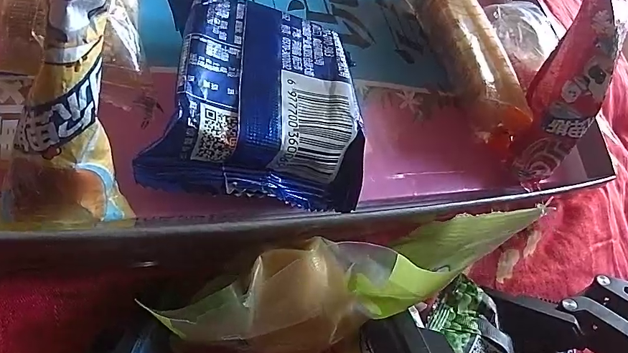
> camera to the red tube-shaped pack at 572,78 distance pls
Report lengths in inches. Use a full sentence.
The estimated depth of the red tube-shaped pack at 572,78 from the camera is 6.3in.
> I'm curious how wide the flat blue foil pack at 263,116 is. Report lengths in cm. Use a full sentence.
The flat blue foil pack at 263,116 is approximately 5.1cm in width.
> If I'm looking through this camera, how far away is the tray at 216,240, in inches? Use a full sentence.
The estimated depth of the tray at 216,240 from the camera is 3.8in.
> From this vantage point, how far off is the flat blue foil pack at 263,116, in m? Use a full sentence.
Looking through the camera, the flat blue foil pack at 263,116 is about 0.112m away.
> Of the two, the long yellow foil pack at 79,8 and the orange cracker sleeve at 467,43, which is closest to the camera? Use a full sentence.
Of the long yellow foil pack at 79,8 and the orange cracker sleeve at 467,43, the lower depth value goes to the long yellow foil pack.
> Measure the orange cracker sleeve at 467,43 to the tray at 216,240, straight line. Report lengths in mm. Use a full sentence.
The orange cracker sleeve at 467,43 and the tray at 216,240 are 135mm apart.
